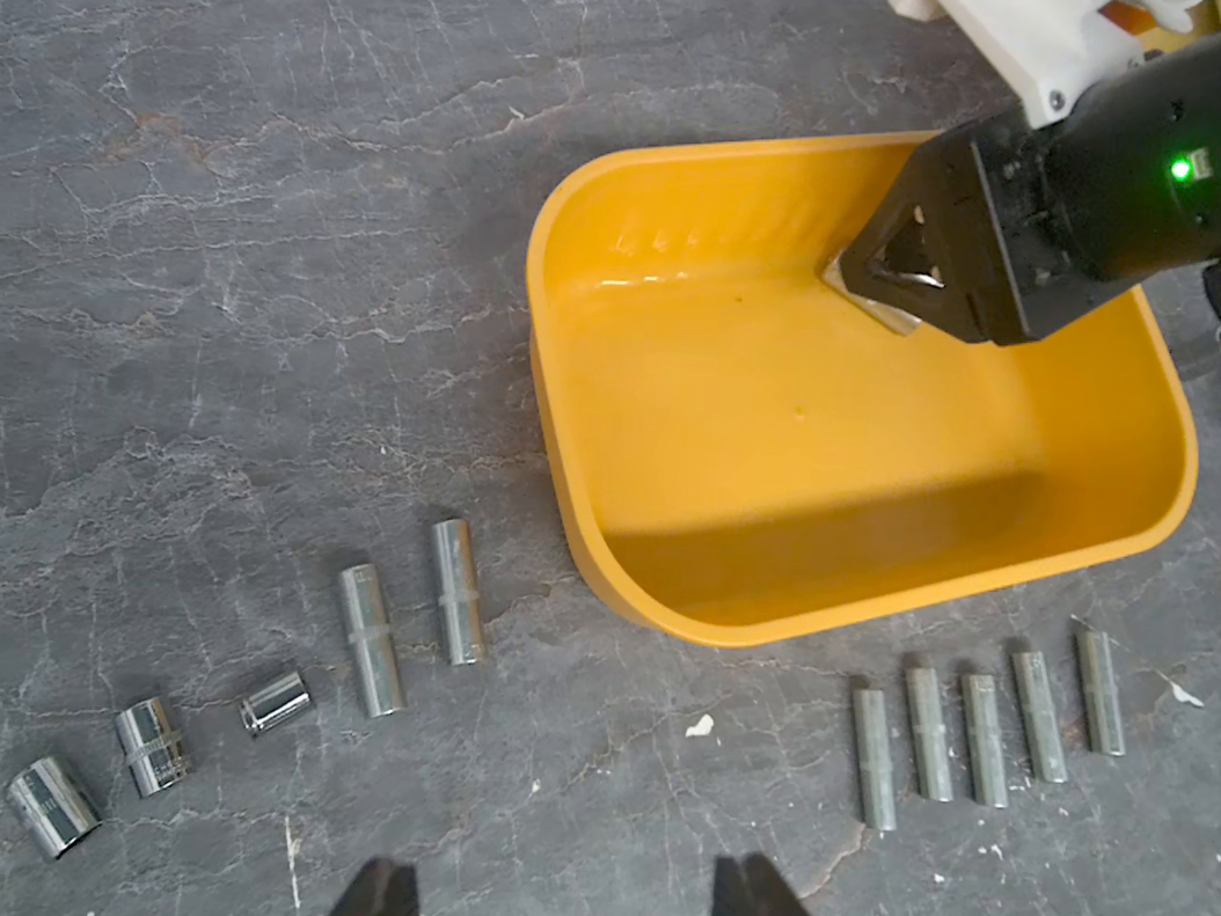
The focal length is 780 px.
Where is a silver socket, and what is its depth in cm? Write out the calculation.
Location: (49, 800)
Endpoints: (27, 766), (76, 841)
Apparent size = √((76 - 27)² + (841 - 766)²) = 90 px
Actual size ≈ 2.5 cm
Distance = focal length × actual size / apparent size = 780 × 2.5 / 90 = 21.7 cm
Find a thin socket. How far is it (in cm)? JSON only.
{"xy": [357, 583], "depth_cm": 26.8}
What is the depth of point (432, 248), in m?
0.324
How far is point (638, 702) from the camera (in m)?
0.289
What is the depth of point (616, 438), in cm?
31.2
